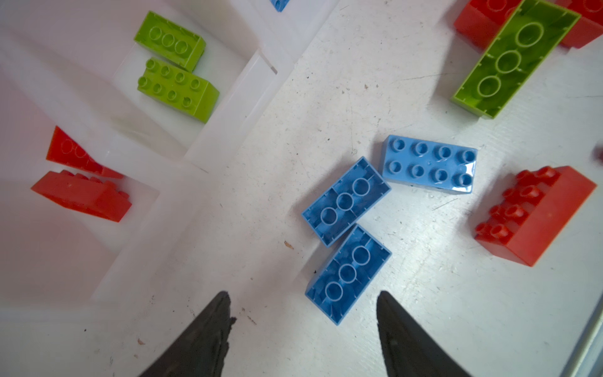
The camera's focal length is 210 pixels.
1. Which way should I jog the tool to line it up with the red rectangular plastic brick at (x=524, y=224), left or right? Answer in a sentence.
Horizontally, the red rectangular plastic brick at (x=524, y=224) is offset from the gripper to the right.
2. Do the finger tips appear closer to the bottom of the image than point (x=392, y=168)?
Yes.
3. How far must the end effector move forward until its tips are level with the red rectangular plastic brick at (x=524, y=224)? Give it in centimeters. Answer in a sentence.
Moving straight along its axis, the tool tip reaches the level of the red rectangular plastic brick at (x=524, y=224) after 4.8 centimeters.
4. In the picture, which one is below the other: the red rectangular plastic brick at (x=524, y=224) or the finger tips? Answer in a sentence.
In the picture, the finger tips are below the red rectangular plastic brick at (x=524, y=224).
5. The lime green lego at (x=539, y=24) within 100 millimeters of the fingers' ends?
No
